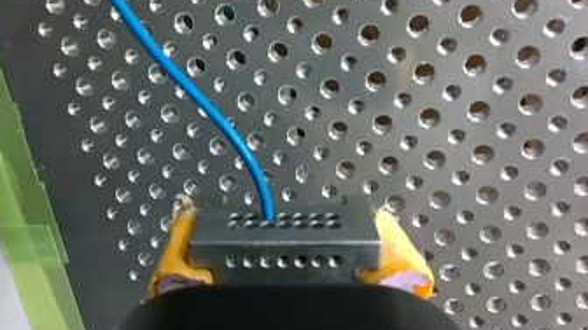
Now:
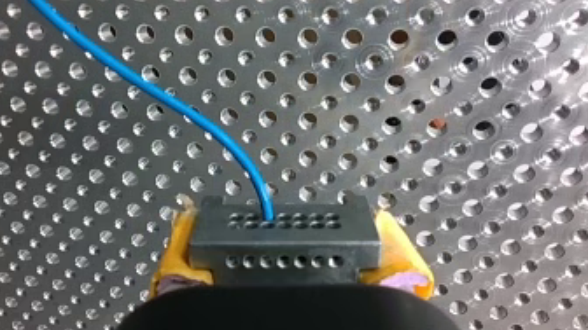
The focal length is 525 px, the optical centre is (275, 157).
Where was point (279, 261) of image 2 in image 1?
moved
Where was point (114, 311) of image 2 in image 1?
out of view
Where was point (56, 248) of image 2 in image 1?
hidden
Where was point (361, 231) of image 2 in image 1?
on the gripper
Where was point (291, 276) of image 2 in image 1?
on the gripper
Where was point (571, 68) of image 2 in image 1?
out of view
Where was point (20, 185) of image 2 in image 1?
hidden
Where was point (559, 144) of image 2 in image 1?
out of view
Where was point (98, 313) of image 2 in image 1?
out of view
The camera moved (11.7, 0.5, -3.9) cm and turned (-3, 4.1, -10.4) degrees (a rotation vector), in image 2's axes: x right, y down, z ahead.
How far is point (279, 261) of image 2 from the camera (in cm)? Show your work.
In image 1: it moved, so can't triangulate
Depth by eye ≈ 11.3 cm
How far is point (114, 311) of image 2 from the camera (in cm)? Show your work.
In image 1: out of view, so can't triangulate
Depth by eye ≈ 33.8 cm
